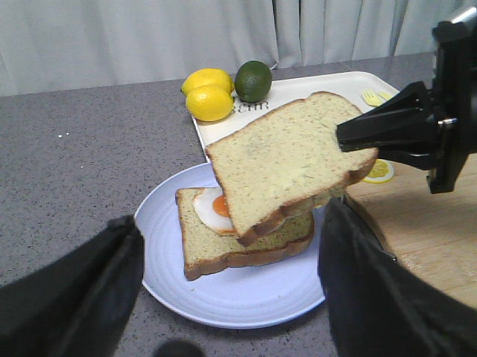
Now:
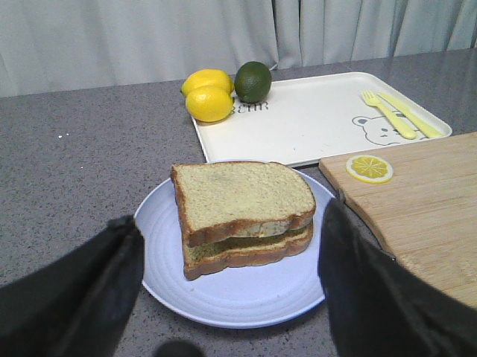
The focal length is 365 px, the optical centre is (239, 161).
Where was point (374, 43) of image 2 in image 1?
[374, 43]
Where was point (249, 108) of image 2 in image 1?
[249, 108]
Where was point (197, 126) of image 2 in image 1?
[198, 126]
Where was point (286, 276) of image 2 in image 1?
[287, 276]
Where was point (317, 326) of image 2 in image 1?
[318, 326]
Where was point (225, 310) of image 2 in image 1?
[225, 310]
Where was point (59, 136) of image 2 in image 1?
[59, 135]
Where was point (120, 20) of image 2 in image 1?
[120, 19]
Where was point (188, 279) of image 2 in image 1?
[188, 279]
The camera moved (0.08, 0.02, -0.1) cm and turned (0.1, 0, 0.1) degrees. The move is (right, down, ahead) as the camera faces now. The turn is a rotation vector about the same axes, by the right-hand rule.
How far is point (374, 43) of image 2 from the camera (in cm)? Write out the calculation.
Same point in image 1: (374, 43)
Lens distortion: small
With the camera's turn undone = (374, 43) rotated by (-0.1, 0, -0.1) degrees = (374, 43)
Disparity in x = 374 - 374 = 0 px, too small to triangulate
Depth by eye ≈ 84.4 cm
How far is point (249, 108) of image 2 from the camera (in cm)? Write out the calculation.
Same point in image 1: (249, 108)
Lens distortion: small
With the camera's turn undone = (249, 108) rotated by (-0.1, 0, -0.1) degrees = (249, 109)
Disparity in y = 109 - 108 = 1 px, too small to triangulate
Depth by eye ≈ 64.5 cm
